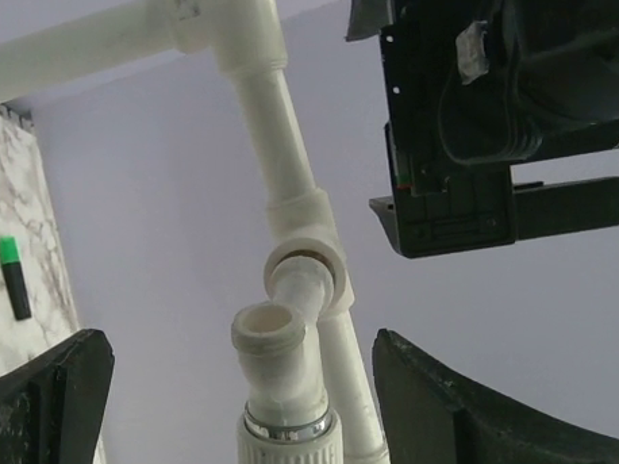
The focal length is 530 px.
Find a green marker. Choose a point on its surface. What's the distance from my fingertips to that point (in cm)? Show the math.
Where the fingertips would meet: at (238, 341), depth ≈ 14.9 cm
Green marker: at (7, 248), depth ≈ 65.3 cm
Ahead = object depth − fingertip depth = 65.3 − 14.9 = 50.4 cm
Right of the fingertips ≈ -30.7 cm
Down from the fingertips ≈ -4.8 cm
Distance = √(ahead² + right² + down²) = √(50.4² + (-30.7)² + (-4.8)²) = 59.2 cm
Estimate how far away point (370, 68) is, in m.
0.764
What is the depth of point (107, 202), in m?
0.821
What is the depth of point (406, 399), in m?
0.112
